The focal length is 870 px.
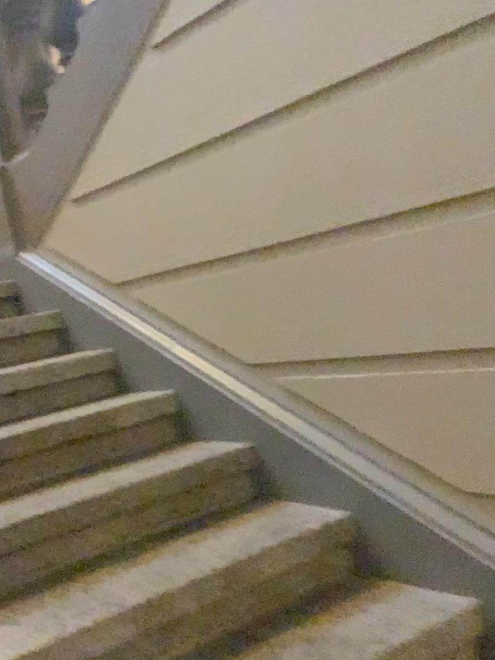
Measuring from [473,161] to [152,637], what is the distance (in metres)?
1.11

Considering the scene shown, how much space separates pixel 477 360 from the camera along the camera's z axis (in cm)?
177

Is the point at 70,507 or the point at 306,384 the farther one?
the point at 306,384

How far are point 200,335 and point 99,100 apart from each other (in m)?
0.86

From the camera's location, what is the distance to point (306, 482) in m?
2.17

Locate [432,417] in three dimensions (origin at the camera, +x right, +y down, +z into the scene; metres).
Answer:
(0.40, 0.19, 1.89)

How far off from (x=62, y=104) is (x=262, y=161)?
1088 mm

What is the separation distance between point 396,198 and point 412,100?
7.9 inches

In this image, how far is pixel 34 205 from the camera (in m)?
3.21

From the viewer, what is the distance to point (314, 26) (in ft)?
6.45

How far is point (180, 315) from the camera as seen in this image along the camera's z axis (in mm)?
2593

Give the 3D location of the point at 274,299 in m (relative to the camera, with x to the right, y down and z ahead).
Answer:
(0.07, -0.08, 2.24)

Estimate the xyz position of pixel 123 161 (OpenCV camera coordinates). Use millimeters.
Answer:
(-386, -525, 2709)

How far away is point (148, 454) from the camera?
7.88 ft

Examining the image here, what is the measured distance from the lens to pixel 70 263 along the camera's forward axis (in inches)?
122

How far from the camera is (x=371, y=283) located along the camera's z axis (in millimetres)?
1962

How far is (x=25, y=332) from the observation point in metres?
2.97

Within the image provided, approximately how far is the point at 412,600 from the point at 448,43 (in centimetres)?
114

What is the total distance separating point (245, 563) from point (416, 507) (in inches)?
15.7

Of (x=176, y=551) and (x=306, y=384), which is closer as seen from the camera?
(x=176, y=551)
